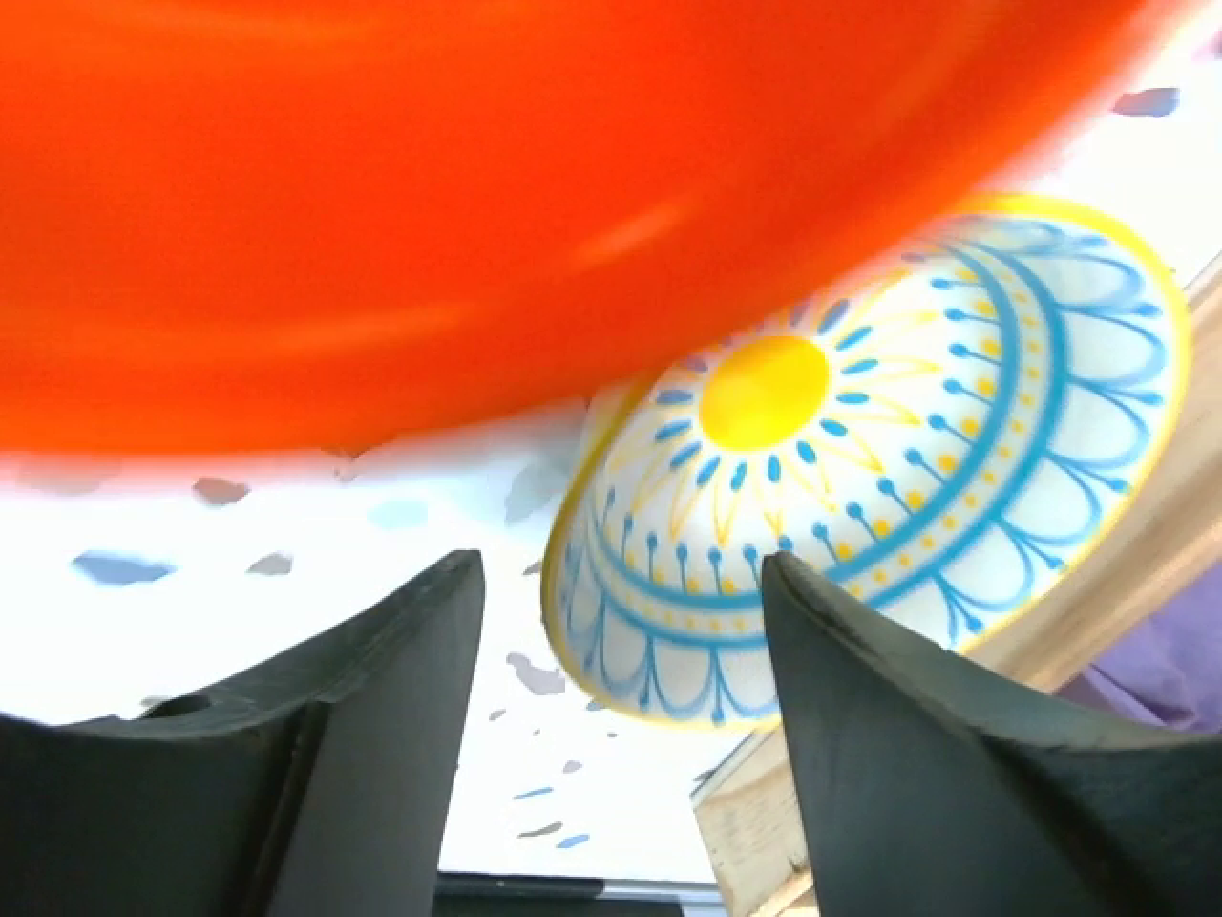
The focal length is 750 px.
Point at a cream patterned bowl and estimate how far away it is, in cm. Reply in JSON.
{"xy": [940, 430], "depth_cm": 17.3}
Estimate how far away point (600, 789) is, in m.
0.292
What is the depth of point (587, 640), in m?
0.140
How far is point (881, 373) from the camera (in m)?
0.170
